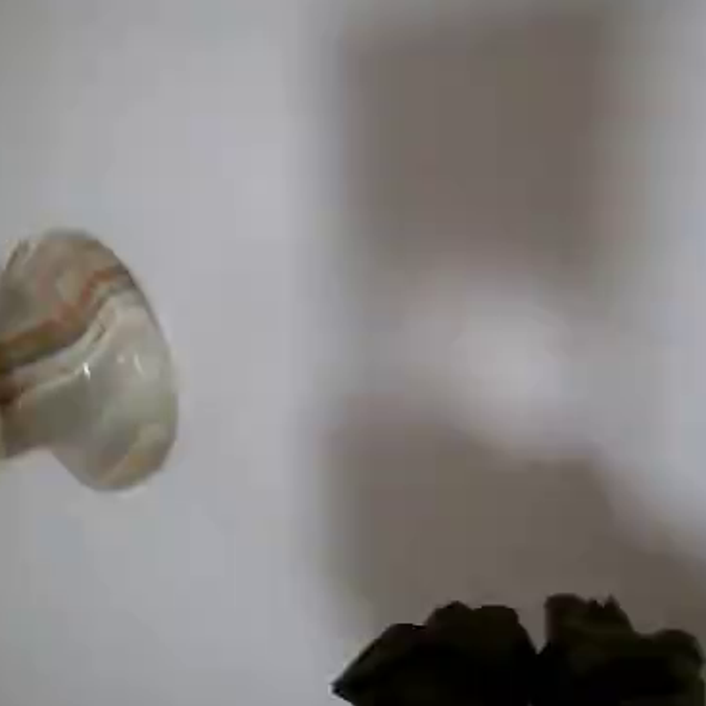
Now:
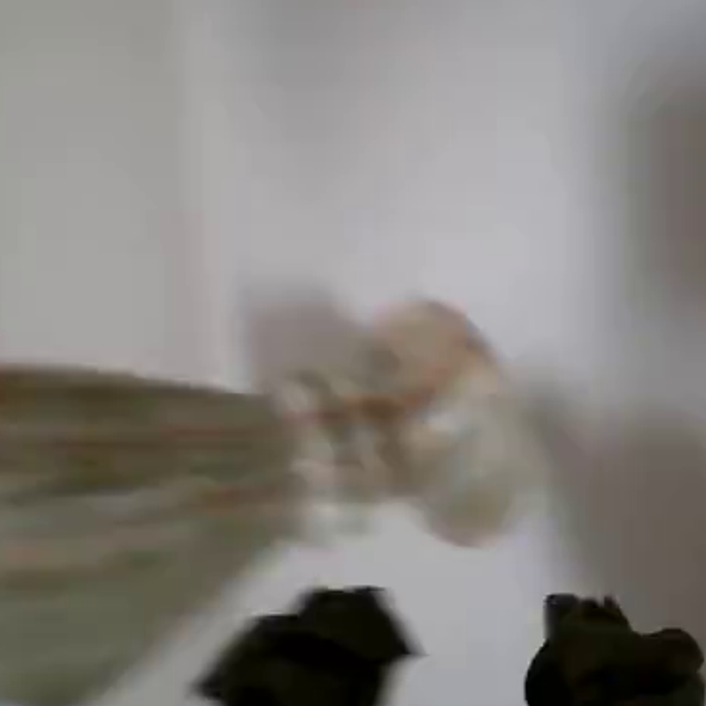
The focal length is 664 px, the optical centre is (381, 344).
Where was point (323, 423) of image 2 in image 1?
out of view
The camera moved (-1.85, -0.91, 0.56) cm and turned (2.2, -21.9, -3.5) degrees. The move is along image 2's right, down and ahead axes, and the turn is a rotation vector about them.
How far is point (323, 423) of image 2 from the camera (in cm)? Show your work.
Match in image 1: out of view, so can't triangulate
Depth ≈ 12.5 cm
